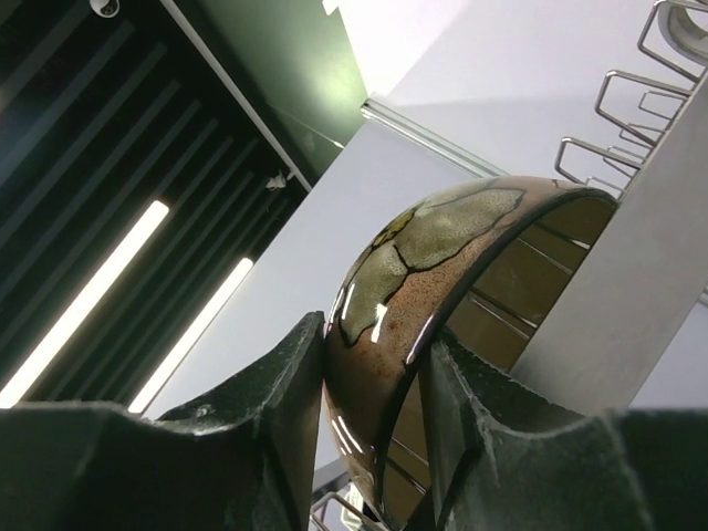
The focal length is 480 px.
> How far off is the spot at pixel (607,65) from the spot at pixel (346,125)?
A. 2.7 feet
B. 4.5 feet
B.
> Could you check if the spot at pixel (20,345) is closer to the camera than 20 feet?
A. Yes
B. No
A.
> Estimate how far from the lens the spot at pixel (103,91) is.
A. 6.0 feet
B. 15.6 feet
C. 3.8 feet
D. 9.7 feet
A.
